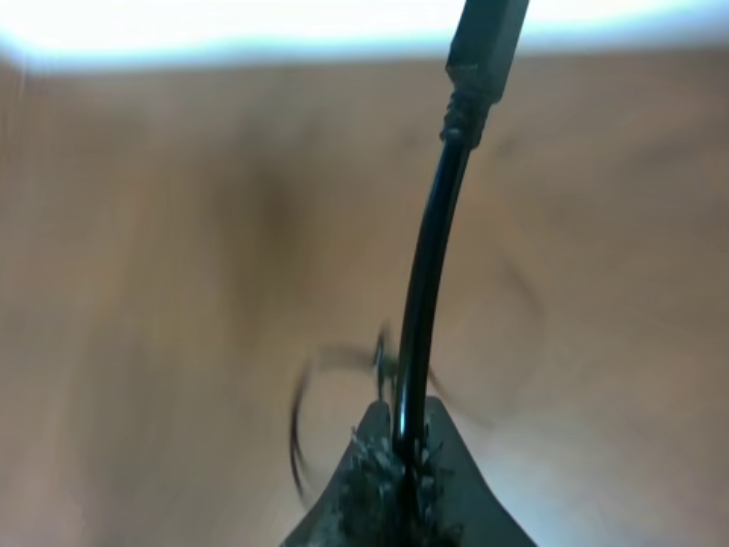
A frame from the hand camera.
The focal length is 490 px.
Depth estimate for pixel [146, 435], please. 20.5 in
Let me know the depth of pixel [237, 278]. 19.7 in
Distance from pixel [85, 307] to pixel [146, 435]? 7.5 in
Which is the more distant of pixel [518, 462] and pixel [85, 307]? pixel [85, 307]
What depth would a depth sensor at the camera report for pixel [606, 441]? 12.4 in
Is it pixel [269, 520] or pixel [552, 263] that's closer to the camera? pixel [552, 263]
